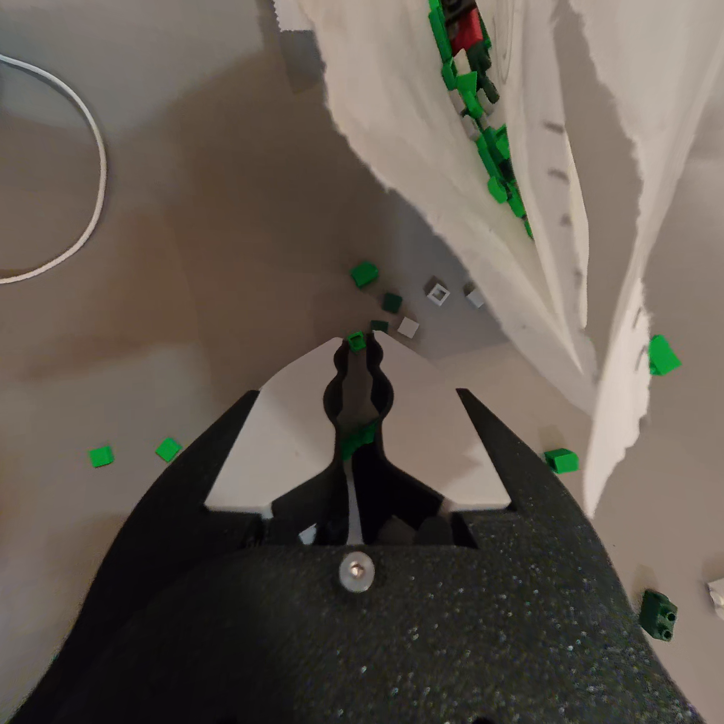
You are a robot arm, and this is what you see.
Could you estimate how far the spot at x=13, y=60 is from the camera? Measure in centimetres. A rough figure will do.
~14 centimetres.
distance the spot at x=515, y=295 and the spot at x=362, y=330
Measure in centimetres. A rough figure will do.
~10 centimetres.
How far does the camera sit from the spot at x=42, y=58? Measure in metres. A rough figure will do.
~0.15 metres.
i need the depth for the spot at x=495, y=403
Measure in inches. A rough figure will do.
~6 inches.
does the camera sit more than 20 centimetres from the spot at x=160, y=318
No.
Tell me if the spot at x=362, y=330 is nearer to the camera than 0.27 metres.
Yes.
